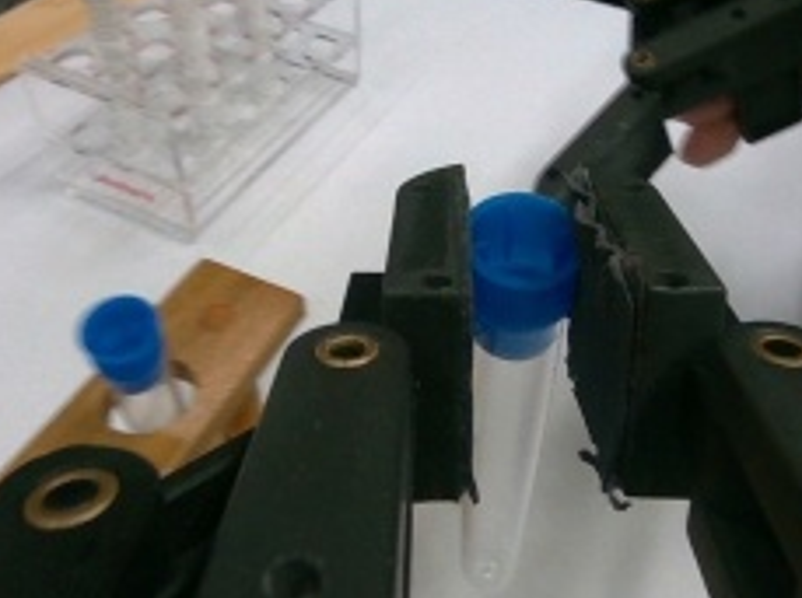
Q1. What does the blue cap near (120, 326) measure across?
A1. 1.6 cm

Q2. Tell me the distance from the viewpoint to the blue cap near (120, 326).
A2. 16.1 cm

